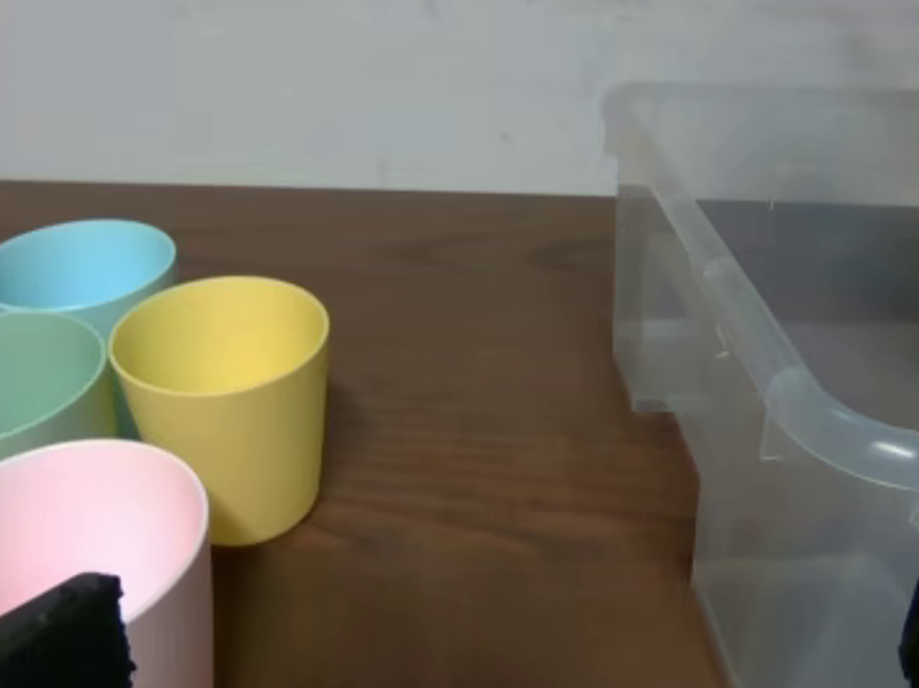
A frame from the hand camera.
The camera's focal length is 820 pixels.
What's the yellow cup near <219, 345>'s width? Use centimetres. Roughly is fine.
Around 6 centimetres across.

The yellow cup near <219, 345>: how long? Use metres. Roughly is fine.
Probably 0.10 metres.

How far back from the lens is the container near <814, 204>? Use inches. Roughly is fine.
The container near <814, 204> sits about 16 inches away.

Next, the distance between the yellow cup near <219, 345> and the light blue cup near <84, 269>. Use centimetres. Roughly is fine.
About 8 centimetres.

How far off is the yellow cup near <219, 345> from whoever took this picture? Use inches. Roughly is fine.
It's 13 inches away.

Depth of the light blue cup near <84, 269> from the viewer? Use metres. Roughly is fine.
It's about 0.36 metres away.

